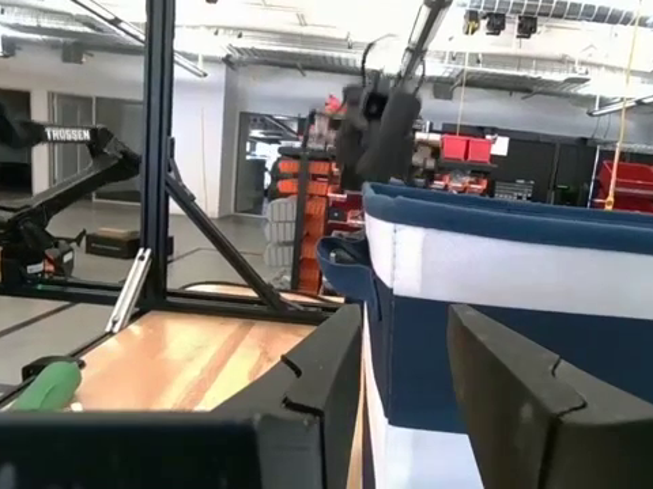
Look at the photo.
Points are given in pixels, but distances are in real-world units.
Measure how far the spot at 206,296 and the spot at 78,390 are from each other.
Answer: approximately 31.0 centimeters
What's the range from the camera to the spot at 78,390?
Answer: approximately 49.9 centimeters
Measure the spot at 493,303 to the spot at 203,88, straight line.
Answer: approximately 515.2 centimeters
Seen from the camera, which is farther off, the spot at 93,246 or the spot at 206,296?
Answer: the spot at 93,246
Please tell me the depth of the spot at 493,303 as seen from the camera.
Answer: approximately 16.4 centimeters
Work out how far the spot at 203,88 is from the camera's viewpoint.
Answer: approximately 484.2 centimeters
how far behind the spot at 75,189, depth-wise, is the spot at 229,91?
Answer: approximately 400.5 centimeters
